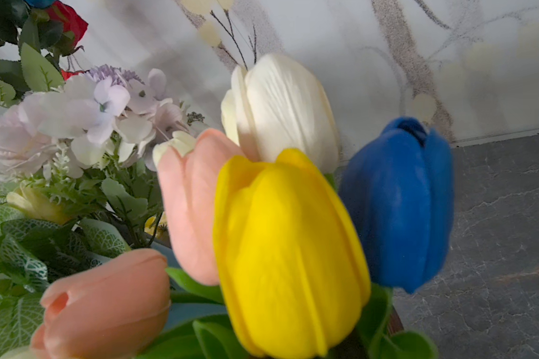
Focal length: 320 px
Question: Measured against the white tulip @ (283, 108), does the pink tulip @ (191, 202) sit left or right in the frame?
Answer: Left

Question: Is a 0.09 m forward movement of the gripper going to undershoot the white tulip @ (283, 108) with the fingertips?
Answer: No

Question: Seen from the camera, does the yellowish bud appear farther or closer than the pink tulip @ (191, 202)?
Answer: Farther

